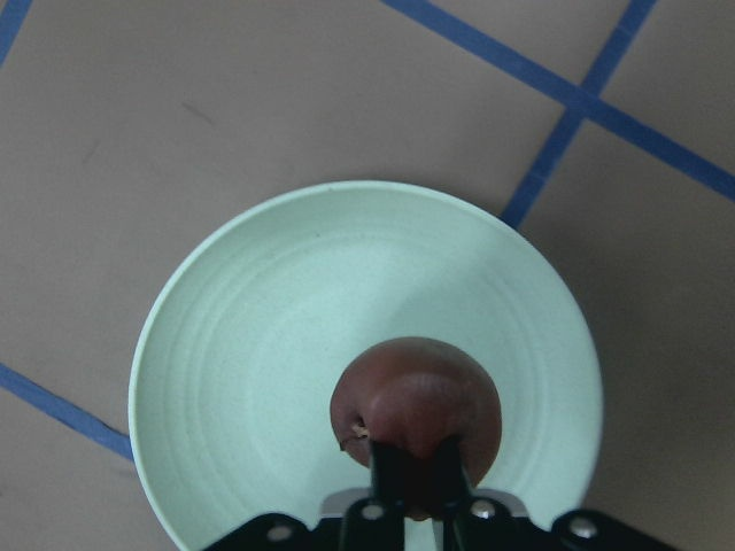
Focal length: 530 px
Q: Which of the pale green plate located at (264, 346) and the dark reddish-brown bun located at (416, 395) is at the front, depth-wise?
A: It's the dark reddish-brown bun.
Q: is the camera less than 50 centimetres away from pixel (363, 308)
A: Yes
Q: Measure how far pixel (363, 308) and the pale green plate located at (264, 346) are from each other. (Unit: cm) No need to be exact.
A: Somewhere around 5 centimetres.
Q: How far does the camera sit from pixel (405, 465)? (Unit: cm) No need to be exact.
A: That's 14 centimetres.
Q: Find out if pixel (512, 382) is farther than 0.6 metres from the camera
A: No
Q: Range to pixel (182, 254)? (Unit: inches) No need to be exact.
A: Somewhere near 10 inches.
